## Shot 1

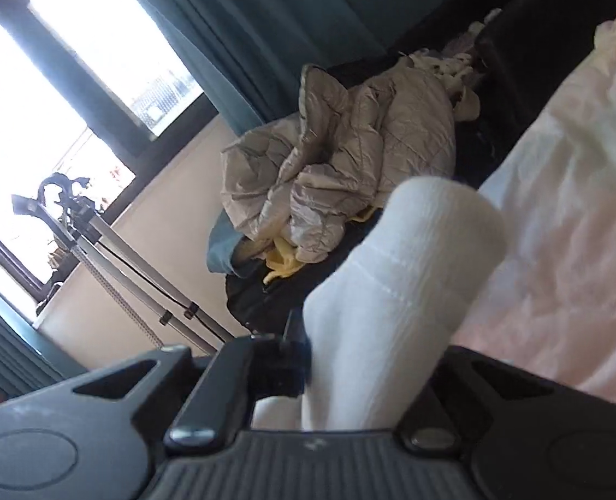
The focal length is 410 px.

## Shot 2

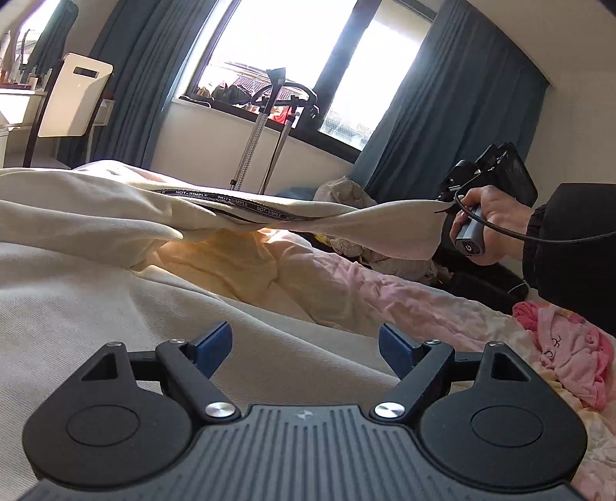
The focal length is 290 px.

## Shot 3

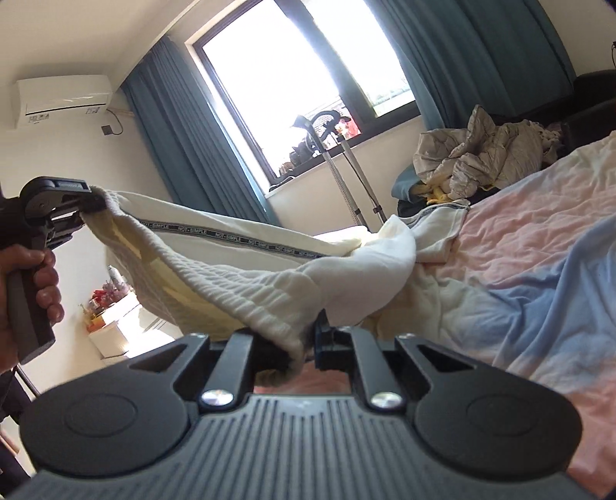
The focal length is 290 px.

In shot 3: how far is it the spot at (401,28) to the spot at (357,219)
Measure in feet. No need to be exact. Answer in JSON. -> {"estimate_ft": 4}
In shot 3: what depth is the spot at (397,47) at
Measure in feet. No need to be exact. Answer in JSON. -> {"estimate_ft": 4}
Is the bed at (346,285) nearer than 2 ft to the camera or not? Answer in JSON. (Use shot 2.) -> {"estimate": true}
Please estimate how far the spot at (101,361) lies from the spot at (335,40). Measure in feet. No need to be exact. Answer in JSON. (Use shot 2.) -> {"estimate_ft": 7}
